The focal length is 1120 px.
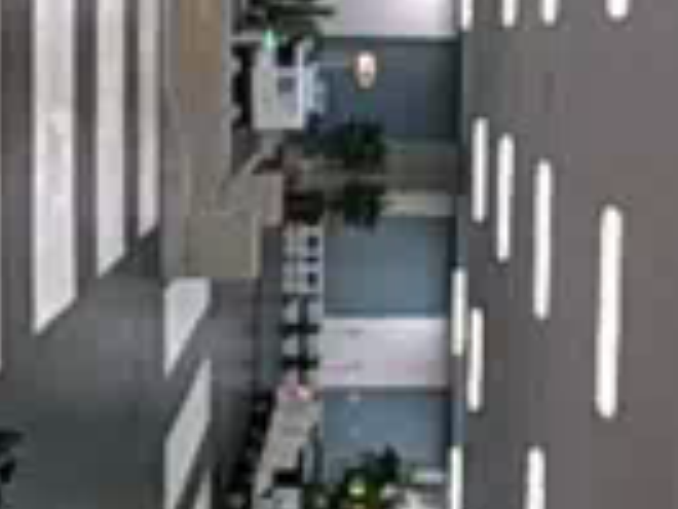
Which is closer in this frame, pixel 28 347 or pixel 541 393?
pixel 28 347

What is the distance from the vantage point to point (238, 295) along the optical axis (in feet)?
34.895

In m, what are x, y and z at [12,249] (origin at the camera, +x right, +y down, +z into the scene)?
(-1.061, -0.030, 3.814)

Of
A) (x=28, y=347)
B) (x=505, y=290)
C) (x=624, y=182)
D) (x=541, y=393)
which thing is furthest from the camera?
(x=505, y=290)

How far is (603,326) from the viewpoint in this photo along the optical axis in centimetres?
675.4

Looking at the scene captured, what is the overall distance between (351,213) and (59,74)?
9.815 metres

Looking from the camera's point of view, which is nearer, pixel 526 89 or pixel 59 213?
pixel 59 213

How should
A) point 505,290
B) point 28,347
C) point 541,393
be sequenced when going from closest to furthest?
1. point 28,347
2. point 541,393
3. point 505,290

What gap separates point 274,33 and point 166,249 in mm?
3068

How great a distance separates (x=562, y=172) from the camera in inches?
317.81

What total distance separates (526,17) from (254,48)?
241.1 cm

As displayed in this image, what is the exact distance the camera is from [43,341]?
13.937ft

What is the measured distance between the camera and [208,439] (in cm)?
874.0

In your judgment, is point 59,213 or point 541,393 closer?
point 59,213

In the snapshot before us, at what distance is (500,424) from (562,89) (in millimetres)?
4053

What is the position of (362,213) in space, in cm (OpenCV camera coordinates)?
(31.8, -53.6, 1396.0)

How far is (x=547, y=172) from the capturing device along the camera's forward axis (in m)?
8.613

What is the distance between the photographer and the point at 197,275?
671.8cm

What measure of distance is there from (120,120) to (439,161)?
8.825 m

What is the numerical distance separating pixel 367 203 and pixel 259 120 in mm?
5028

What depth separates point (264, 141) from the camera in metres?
9.656

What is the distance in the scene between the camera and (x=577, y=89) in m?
7.494

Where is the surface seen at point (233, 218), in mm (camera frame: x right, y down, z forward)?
(-609, -230, 6763)
